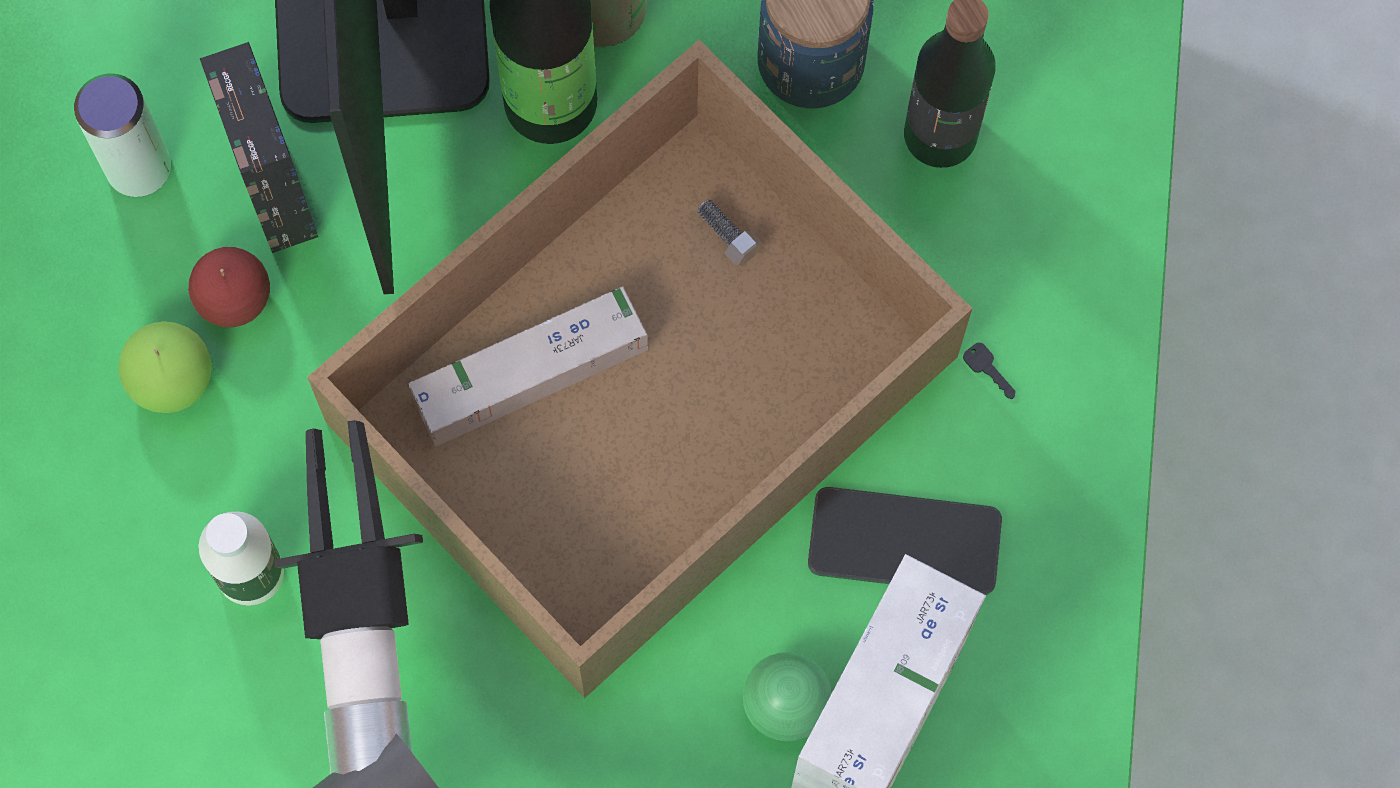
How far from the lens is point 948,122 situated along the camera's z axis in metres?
2.245

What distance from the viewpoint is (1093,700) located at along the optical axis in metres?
2.210

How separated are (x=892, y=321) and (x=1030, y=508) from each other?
18.5 cm

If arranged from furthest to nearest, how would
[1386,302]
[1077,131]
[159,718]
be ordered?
[1386,302] > [1077,131] > [159,718]

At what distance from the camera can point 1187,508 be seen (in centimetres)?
293.0

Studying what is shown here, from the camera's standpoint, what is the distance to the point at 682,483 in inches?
88.76

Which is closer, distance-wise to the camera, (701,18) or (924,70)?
(924,70)

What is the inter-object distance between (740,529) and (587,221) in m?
0.313

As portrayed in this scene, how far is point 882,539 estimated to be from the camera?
223.7 cm

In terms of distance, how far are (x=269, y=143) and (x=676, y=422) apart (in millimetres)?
385

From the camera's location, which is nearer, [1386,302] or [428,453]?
[428,453]

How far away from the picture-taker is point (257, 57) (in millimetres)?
2360

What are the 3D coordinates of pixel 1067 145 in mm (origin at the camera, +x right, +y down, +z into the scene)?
(297, -201, 2343)

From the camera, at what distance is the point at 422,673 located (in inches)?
87.10

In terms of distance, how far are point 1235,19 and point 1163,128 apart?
78.7 centimetres

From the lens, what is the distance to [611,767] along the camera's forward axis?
219.2 centimetres

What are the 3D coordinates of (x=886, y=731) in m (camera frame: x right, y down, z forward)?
(0.128, 0.232, 1.994)

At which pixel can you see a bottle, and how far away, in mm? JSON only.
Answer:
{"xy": [241, 558], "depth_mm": 2132}
